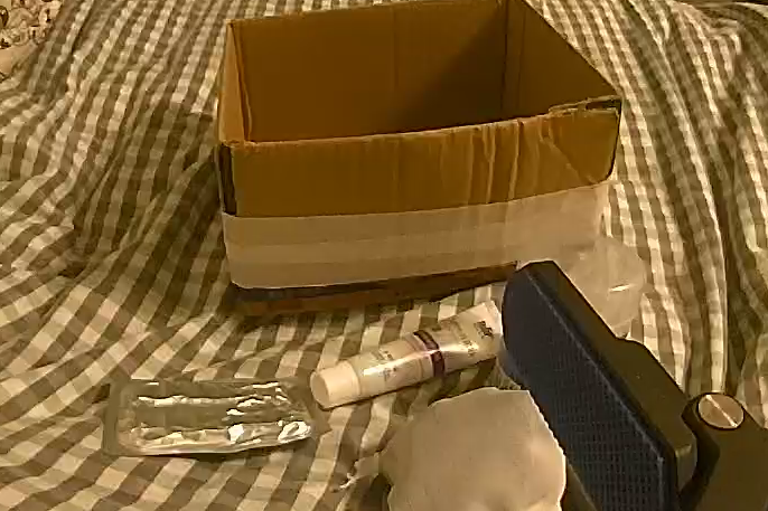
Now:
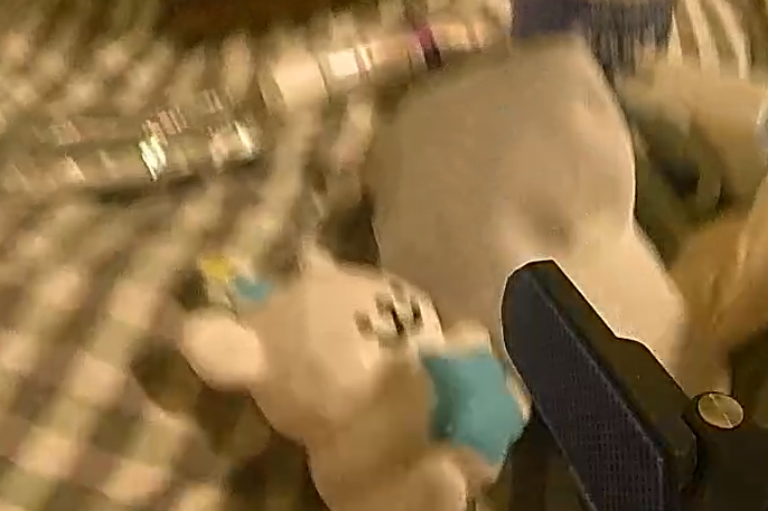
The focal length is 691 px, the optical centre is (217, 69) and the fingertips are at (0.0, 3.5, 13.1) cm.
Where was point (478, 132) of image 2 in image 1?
[464, 447]
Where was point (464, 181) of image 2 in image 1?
[451, 479]
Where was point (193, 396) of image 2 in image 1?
out of view
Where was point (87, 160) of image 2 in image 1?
[186, 429]
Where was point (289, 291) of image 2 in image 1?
out of view
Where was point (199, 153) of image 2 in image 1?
[268, 433]
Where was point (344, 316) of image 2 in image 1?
out of view
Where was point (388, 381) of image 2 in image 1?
out of view
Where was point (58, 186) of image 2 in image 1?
[165, 446]
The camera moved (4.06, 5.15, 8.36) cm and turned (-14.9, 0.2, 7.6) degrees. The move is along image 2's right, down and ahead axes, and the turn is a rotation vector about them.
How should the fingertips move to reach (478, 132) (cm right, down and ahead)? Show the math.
In image 1: (464, 447)
Lens distortion: too large to triangulate
Estimated depth ≈ 16.4 cm
Right of the camera ≈ 6.6 cm
Down from the camera ≈ 1.6 cm
From the fingertips = (right, down, depth) - fingertips = (6.6, 1.6, 16.4) - (0.0, 3.5, 13.1) = (6.6, -1.9, 3.3) cm
Would the fingertips close on that exact spot? no
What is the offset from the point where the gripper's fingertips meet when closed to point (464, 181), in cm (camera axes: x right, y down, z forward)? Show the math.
In image 1: (451, 479)
Lens distortion: too large to triangulate
Estimated depth ≈ 15.5 cm
Right of the camera ≈ 5.9 cm
Down from the camera ≈ 2.7 cm
From the fingertips = (right, down, depth) - fingertips = (5.9, 2.7, 15.5) - (0.0, 3.5, 13.1) = (5.9, -0.8, 2.4) cm
Would the fingertips close on that exact spot? no
